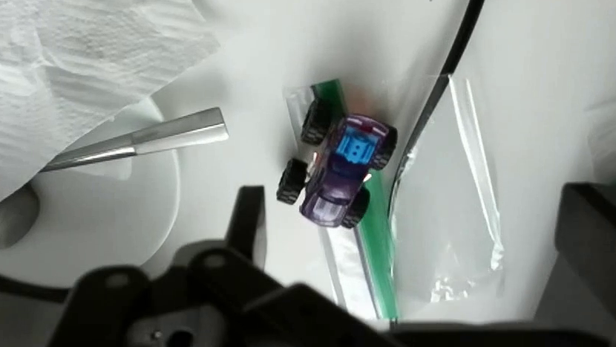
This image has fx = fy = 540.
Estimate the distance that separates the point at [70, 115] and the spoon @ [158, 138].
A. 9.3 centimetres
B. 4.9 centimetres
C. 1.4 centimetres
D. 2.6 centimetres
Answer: B
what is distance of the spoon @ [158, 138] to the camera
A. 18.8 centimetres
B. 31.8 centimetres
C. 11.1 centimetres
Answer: B
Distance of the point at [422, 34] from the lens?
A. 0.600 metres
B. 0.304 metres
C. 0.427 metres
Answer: B
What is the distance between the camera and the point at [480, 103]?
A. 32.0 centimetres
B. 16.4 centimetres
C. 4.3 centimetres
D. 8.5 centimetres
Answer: A
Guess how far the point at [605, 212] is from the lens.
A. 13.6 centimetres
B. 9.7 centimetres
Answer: A
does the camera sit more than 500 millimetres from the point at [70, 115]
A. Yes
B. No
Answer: B
